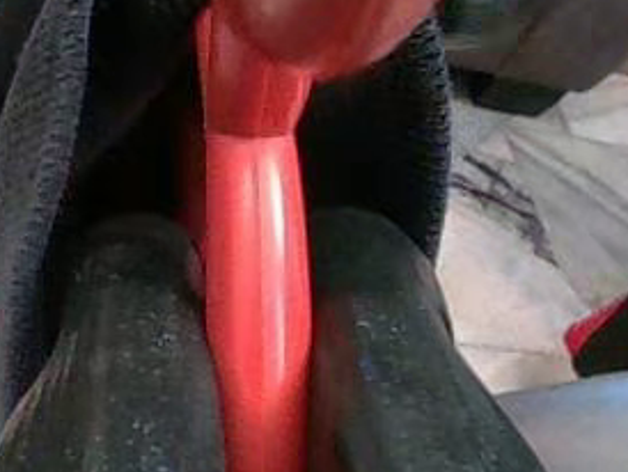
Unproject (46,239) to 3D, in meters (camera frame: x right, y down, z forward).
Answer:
(-0.024, 0.000, 0.080)

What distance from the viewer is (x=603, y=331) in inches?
39.24

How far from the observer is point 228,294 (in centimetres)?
6.8

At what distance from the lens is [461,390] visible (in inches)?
2.67

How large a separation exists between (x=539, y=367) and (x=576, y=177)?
38.7 cm

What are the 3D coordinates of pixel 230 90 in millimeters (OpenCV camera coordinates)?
(-6, -11, 67)

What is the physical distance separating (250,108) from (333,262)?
1.7 centimetres

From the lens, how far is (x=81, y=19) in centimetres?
7.6

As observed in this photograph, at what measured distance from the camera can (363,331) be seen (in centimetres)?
7.0

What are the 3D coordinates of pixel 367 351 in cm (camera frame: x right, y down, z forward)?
(0.4, 0.8, 6.8)

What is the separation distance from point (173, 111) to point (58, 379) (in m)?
0.035

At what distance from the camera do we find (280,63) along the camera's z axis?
60 mm

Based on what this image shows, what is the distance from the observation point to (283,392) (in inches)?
2.67

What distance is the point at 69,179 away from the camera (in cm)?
8.9

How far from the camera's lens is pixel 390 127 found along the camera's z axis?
0.094 metres

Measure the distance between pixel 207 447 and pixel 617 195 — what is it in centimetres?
149.9

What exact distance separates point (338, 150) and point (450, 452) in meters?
0.043
